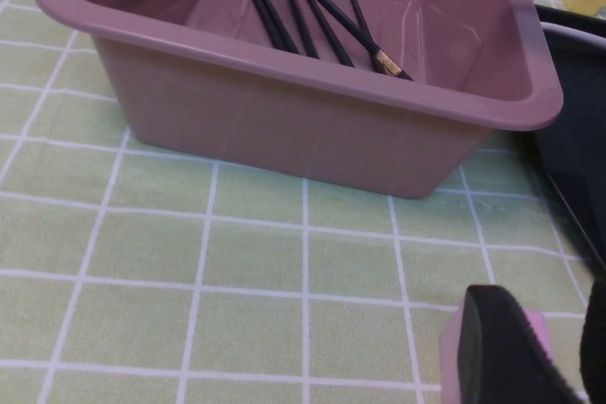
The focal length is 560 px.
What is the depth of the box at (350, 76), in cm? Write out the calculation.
True size ≈ 19.8 cm
Edges: (107, 76), (557, 76)
Size in the image = 557 - 107 = 450 px
Depth = focal length × true size / size in the image = 560 × 19.8 / 450 = 24.6 cm
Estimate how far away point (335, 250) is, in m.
0.273
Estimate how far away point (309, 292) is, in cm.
25.3
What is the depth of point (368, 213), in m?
0.296
